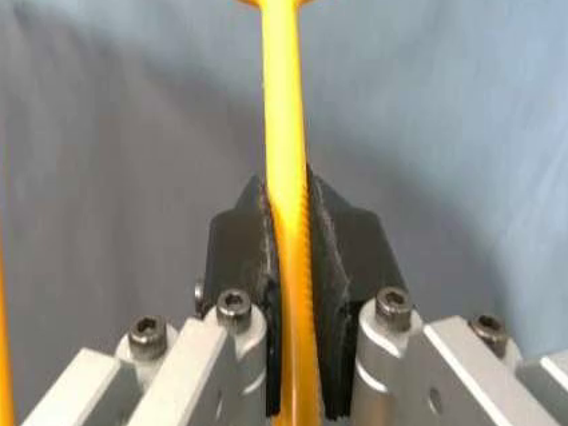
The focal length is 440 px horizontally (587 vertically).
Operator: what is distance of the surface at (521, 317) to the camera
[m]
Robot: 0.295 m.
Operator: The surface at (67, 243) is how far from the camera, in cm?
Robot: Maybe 25.3 cm.
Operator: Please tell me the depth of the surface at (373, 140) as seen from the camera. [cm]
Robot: Maybe 36.7 cm.
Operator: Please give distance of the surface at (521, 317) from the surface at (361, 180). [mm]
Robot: ~137 mm
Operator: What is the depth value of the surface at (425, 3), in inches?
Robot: About 11.9 in from the camera.
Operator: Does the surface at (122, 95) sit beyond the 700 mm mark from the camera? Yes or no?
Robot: No
